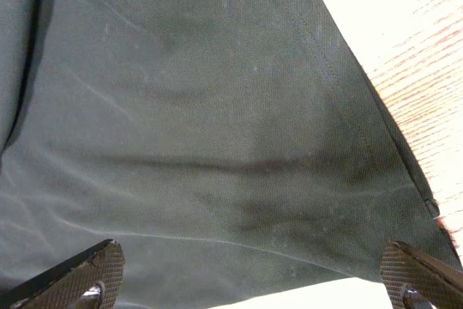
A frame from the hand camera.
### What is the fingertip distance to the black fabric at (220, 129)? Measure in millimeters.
The Euclidean distance from the gripper fingertips to the black fabric at (220, 129) is 120 millimeters.

